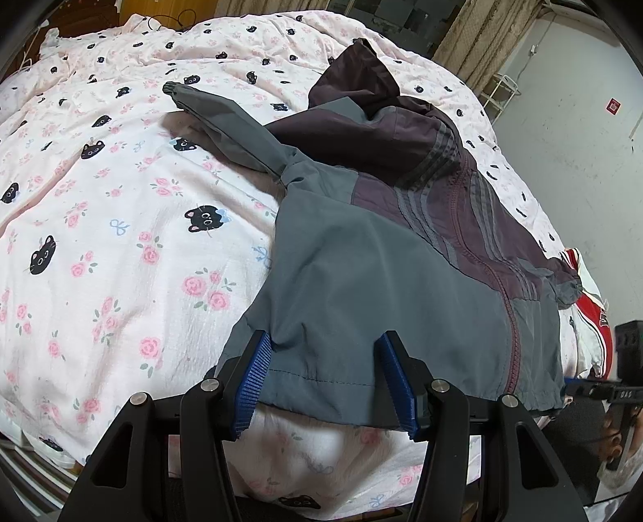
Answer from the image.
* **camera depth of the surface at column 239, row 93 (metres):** 0.335
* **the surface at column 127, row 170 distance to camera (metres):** 0.161
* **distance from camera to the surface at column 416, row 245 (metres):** 0.158
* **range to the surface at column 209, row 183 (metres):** 0.170
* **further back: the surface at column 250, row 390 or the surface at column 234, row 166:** surface at column 234, row 166
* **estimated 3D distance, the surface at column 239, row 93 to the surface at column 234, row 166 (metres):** 0.249
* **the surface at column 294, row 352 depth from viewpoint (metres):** 0.108
